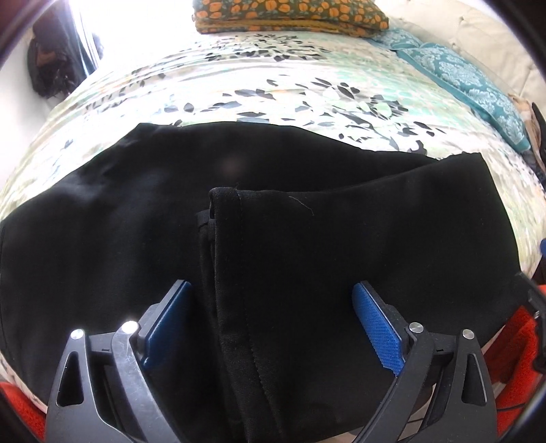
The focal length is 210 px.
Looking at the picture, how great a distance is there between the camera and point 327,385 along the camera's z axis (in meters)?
0.079

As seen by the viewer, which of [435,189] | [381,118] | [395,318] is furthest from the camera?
[381,118]

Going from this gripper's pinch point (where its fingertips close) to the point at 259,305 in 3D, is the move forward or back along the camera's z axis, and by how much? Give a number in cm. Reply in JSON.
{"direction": "back", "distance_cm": 4.2}

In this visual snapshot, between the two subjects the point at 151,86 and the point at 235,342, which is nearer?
the point at 235,342

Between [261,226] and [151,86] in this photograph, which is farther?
[151,86]

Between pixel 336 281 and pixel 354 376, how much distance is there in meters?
0.054

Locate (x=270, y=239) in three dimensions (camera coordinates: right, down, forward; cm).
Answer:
(0.0, 0.7, 9.7)

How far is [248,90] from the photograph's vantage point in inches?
10.02

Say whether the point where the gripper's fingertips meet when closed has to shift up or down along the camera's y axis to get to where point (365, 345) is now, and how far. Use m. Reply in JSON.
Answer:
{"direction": "down", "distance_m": 0.029}

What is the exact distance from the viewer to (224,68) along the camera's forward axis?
315 millimetres

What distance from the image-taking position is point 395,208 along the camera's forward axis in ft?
0.383

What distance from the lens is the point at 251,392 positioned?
2.76 inches

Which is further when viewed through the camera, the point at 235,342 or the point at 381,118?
the point at 381,118

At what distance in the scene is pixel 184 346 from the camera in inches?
3.43

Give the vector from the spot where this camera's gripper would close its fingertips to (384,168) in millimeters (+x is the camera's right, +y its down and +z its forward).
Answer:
(89, -79, 12)

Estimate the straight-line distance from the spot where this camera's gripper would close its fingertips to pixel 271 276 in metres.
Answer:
0.039

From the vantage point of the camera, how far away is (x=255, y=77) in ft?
0.939

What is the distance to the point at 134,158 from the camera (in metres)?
0.142

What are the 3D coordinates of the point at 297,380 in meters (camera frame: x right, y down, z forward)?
(0.013, 0.073, 0.079)

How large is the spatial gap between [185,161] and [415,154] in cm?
19.9

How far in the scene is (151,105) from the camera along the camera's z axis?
24.3 cm

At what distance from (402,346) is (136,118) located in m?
0.353

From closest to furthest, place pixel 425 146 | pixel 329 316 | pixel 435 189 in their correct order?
pixel 329 316 → pixel 435 189 → pixel 425 146

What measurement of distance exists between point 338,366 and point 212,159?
148 millimetres

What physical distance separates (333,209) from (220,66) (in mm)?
394

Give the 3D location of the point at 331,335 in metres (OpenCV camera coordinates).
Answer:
(0.031, 0.056, 0.093)

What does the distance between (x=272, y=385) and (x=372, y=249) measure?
0.089m
